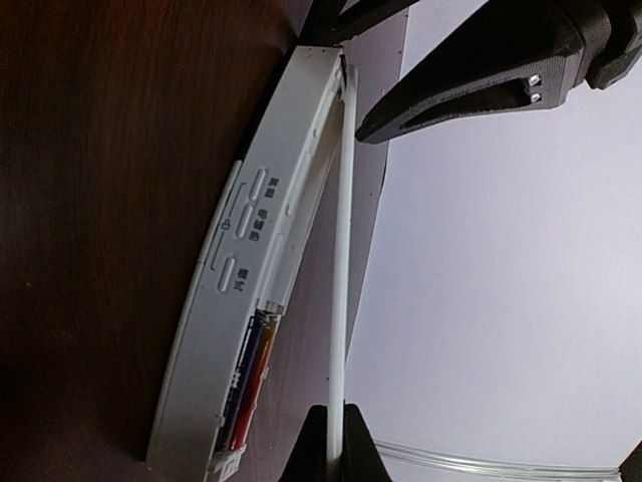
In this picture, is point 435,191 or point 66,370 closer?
point 66,370

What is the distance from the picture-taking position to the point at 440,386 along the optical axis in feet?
2.24

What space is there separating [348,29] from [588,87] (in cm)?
60.9

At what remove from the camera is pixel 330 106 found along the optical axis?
108 mm

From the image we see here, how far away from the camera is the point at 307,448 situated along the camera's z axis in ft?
0.22

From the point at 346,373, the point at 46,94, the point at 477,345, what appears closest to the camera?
the point at 46,94

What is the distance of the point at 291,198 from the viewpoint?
0.318ft

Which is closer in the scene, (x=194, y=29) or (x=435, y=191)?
(x=194, y=29)

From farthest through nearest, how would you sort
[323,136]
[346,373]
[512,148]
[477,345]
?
1. [346,373]
2. [477,345]
3. [512,148]
4. [323,136]

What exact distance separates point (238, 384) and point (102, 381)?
37 mm

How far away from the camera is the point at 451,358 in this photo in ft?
2.16

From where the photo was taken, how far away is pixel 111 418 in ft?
0.22

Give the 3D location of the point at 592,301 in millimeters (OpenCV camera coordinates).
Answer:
(556, 131, 551)

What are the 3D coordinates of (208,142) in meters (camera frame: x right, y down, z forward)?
(-0.032, -0.026, 0.087)

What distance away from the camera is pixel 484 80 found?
2.91 inches

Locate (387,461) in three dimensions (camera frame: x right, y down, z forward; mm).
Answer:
(160, 575, 742)

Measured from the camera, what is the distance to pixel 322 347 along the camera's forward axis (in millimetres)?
337

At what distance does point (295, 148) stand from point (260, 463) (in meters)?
0.22

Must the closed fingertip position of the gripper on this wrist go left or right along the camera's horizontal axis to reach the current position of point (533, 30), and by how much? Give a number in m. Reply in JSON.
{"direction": "right", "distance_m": 0.045}

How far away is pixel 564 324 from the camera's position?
1.903ft

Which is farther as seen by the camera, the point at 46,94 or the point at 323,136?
the point at 323,136

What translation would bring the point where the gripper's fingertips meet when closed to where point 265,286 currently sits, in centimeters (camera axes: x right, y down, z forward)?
(-1.8, -4.2, -0.1)

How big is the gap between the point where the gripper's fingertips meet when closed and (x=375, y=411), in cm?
75.2

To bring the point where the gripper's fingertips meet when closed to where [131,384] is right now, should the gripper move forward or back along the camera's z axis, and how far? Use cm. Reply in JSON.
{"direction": "back", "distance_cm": 1.9}

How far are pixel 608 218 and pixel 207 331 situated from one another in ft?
2.37

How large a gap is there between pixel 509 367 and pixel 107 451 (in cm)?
76.4

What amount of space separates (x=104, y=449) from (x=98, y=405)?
1.5cm
